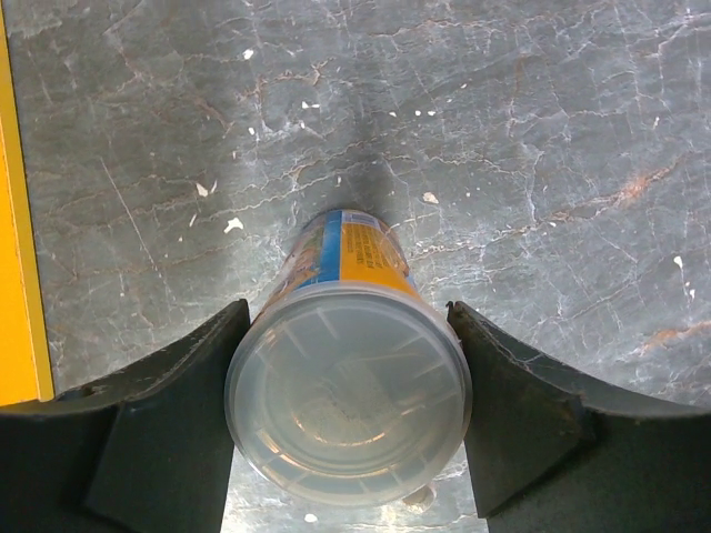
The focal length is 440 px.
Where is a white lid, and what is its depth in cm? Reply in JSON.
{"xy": [349, 385], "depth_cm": 10.2}
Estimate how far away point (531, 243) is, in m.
0.255
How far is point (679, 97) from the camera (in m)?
0.240
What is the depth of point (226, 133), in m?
0.230
